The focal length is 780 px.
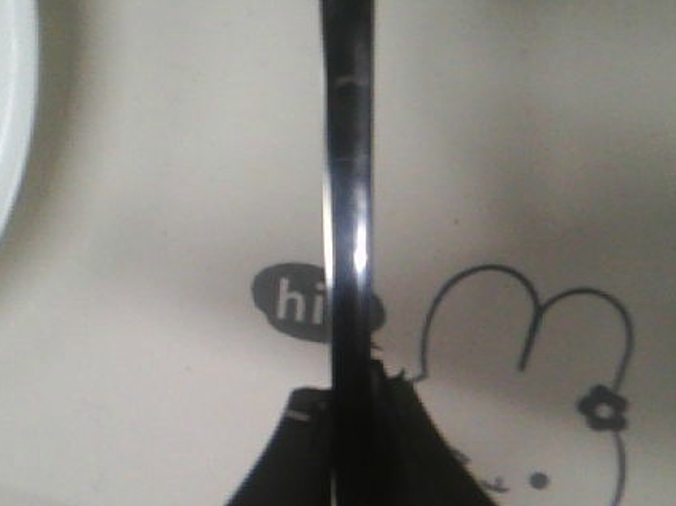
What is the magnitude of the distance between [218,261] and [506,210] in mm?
69

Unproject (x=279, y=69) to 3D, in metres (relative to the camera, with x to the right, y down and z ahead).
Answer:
(-0.013, -0.042, 0.178)

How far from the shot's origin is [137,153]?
18.2cm

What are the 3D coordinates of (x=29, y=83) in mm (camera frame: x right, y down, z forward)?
(-64, -35, 164)

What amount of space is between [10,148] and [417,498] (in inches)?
4.95

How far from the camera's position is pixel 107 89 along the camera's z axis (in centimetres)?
18.0

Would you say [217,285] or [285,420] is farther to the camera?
[217,285]

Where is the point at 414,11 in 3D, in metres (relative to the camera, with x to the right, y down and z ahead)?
(0.017, -0.054, 0.174)

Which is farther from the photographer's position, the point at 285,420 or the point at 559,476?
the point at 559,476

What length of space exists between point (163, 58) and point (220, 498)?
0.354 feet

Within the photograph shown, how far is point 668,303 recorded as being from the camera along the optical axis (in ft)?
0.602

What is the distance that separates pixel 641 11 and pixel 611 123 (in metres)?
0.025

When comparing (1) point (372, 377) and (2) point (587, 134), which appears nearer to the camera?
(1) point (372, 377)

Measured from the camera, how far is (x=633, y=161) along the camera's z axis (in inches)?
7.01

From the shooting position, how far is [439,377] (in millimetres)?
190

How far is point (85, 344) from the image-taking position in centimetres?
19.2

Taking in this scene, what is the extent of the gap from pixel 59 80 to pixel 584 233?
126 millimetres

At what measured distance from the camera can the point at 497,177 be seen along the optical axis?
18.0 centimetres

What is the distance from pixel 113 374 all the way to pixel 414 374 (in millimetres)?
73

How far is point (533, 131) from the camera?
17.8 cm

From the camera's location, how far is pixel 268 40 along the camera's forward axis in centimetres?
17.7
